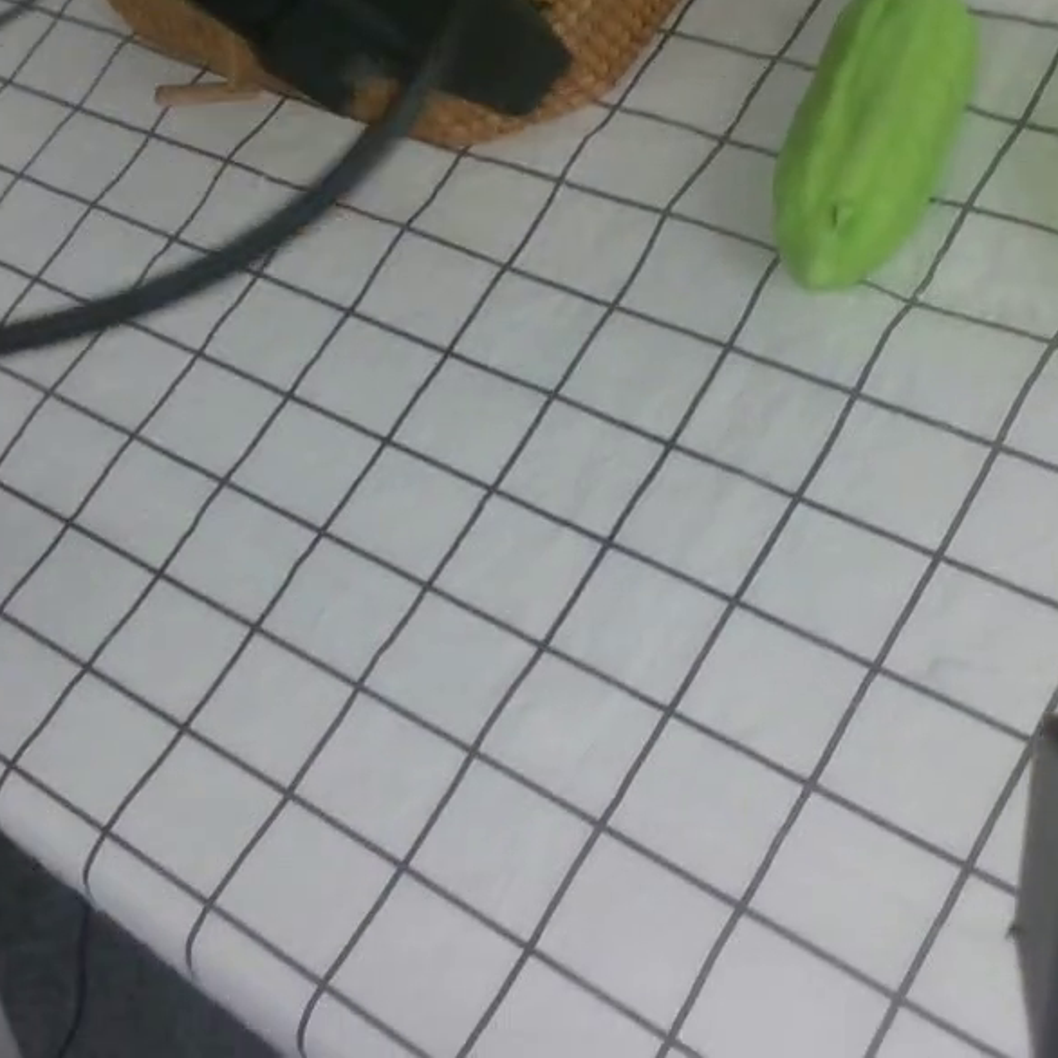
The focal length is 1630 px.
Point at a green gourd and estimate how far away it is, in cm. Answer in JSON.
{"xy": [872, 130], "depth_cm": 51.7}
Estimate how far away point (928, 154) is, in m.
0.53
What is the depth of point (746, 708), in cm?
47.4
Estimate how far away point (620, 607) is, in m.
0.50
